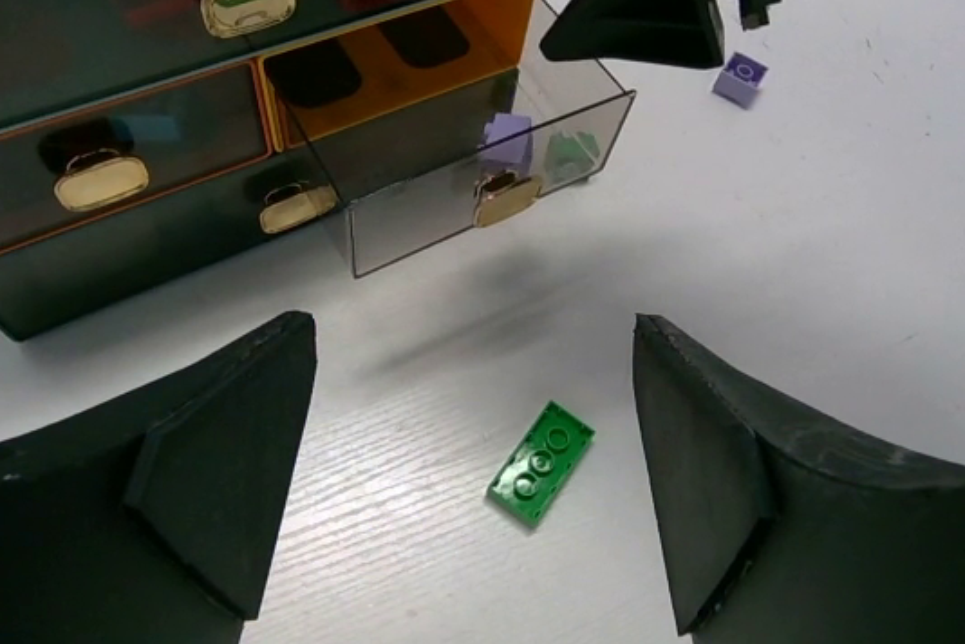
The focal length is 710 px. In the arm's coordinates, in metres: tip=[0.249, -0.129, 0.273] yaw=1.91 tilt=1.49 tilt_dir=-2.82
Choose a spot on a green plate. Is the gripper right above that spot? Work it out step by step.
Green plate: at (541, 462)
Where the gripper would land: (409, 571)
Gap right in the image ≈ 0.069 m
Gap up in the image ≈ 0.058 m
Image right, in the arm's axes = (cos(yaw), sin(yaw)) = (cos(1.91), sin(1.91)) = (-0.333, 0.943)
Image up, in the arm's axes = (-sin(yaw), cos(yaw)) = (-0.943, -0.333)
Move = gap right × image right + gap up × image up = 0.069 × (-0.333, 0.943) + 0.058 × (-0.943, -0.333) = (-0.078, 0.046) m
Target = tip + move = (0.249, -0.129) + (-0.078, 0.046) = (0.171, -0.083) m
Length of the move = √((-0.078)² + 0.046²) = 0.091 m
Lined up (within 0.02 m)? 0.091 ≥ 0.02, so no
